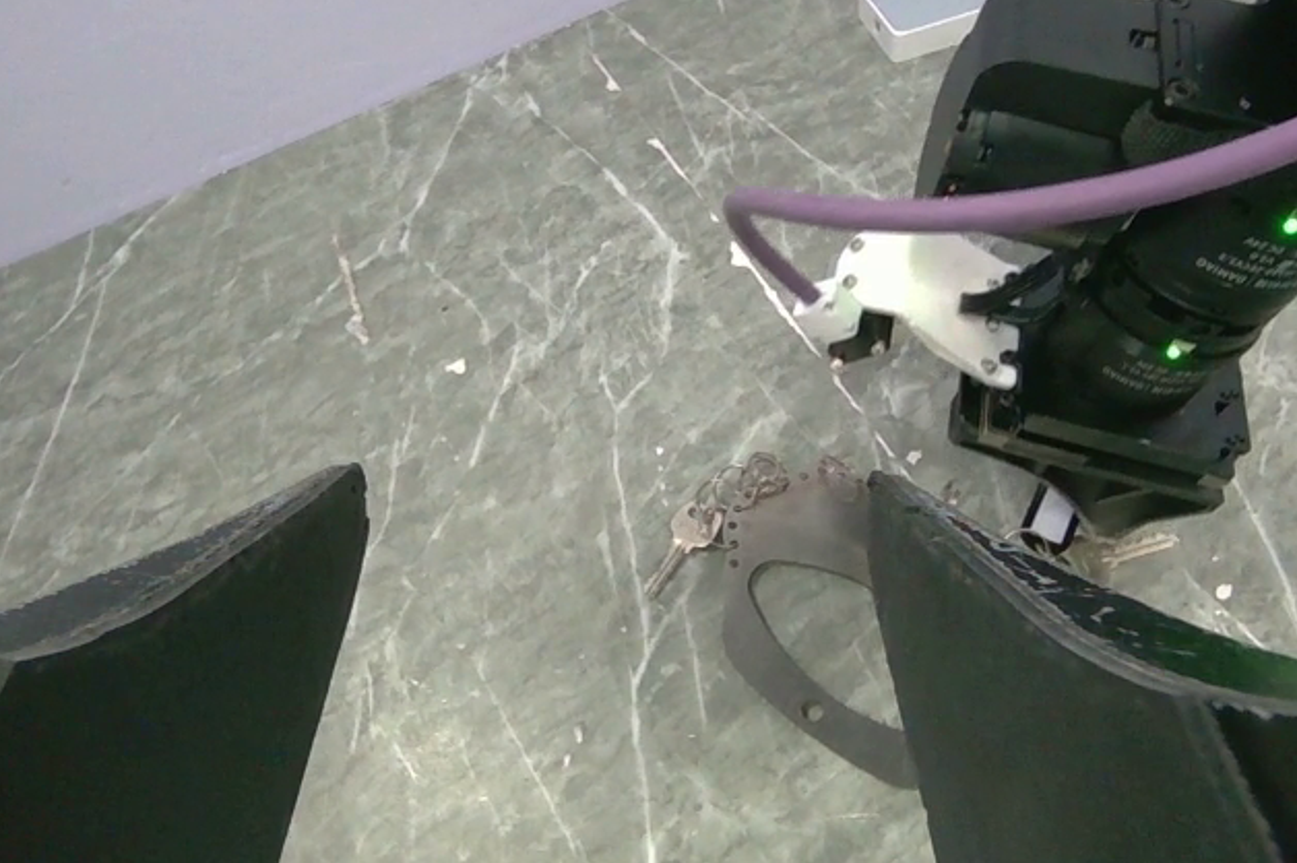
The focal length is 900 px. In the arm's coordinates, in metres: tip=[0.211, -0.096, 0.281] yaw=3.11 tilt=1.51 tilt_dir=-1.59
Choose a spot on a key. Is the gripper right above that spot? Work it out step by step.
Key: pixel (699, 521)
Where the gripper would land: (731, 804)
Offset right in the picture: about -0.011 m
Offset up in the picture: about 0.128 m
Picture right, in the arm's axes = (cos(yaw), sin(yaw)) = (cos(3.11), sin(3.11)) = (-1.000, 0.032)
Picture up, in the arm's axes = (-sin(yaw), cos(yaw)) = (-0.032, -1.000)
Move = offset right * picture right + offset up * picture up = -0.011 * (-1.000, 0.032) + 0.128 * (-0.032, -1.000) = (0.007, -0.128) m
Goal = tip + move = (0.211, -0.096) + (0.007, -0.128) = (0.218, -0.224) m
Distance to move = sqrt(0.007^2 + (-0.128)^2) = 0.128 m
Lined up (within 0.02 m)? 0.128 >= 0.02, so no
